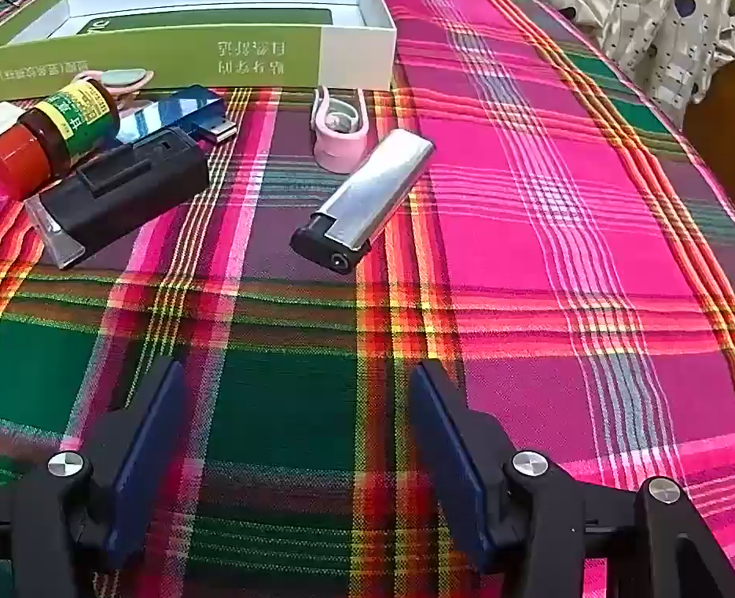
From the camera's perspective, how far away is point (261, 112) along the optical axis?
20.8 cm

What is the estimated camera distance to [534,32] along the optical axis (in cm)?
33.7

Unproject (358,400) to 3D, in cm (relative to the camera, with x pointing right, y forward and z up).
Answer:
(-0.2, 12.6, -2.7)

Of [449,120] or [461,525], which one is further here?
[449,120]

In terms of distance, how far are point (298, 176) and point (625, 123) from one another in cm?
20.7

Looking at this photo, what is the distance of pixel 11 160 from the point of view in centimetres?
13.7

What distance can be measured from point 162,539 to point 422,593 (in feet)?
0.199

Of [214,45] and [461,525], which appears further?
[214,45]

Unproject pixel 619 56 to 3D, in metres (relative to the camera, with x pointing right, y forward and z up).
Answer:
(0.461, 0.688, 0.401)

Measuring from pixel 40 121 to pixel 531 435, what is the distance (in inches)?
7.85

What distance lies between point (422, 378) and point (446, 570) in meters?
0.047

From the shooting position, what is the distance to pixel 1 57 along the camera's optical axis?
17.7 centimetres

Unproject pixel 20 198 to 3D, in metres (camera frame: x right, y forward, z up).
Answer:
(-0.134, 0.150, 0.037)

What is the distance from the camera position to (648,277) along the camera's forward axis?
0.169 m

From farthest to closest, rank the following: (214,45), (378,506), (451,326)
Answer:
(214,45) > (451,326) > (378,506)

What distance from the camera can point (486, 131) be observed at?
0.217 meters

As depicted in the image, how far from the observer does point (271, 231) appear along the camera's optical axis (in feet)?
0.528

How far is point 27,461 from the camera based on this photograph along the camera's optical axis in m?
0.098

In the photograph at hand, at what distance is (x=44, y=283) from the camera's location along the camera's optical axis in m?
0.133

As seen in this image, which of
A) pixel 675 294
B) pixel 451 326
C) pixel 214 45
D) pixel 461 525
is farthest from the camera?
pixel 214 45

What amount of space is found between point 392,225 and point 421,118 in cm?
7.8

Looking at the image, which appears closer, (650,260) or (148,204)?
(148,204)

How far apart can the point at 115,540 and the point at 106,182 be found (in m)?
0.116
